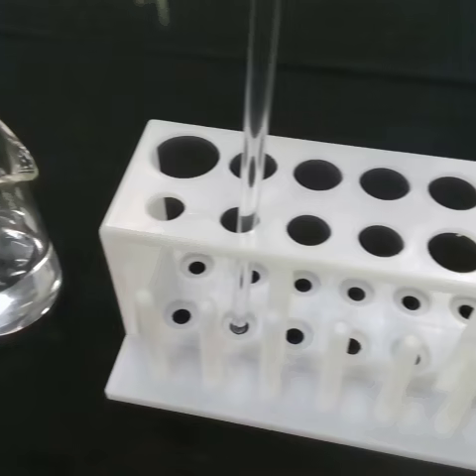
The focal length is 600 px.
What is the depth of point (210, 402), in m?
0.28
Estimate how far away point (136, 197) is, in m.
0.25
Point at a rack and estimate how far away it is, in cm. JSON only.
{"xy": [338, 298], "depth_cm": 32.0}
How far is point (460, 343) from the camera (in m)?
0.25
